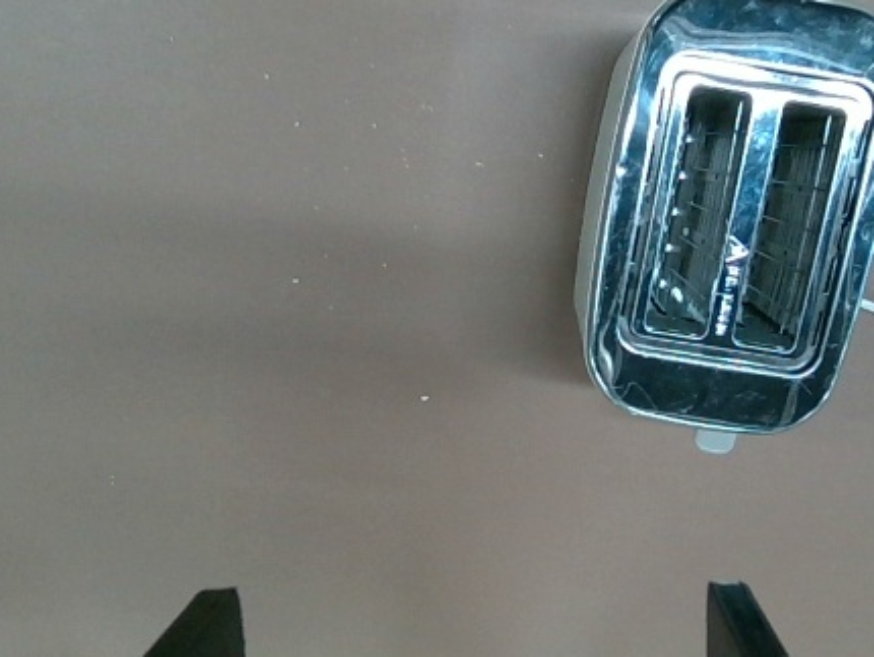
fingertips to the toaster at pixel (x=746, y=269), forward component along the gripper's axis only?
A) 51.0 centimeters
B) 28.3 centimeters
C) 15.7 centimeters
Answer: B
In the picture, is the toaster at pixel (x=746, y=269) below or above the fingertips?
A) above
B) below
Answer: A
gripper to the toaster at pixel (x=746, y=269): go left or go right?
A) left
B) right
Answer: B
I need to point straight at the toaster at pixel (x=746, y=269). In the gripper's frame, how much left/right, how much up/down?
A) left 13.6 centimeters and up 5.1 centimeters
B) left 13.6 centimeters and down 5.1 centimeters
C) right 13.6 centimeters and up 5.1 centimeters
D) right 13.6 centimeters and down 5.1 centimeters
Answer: C
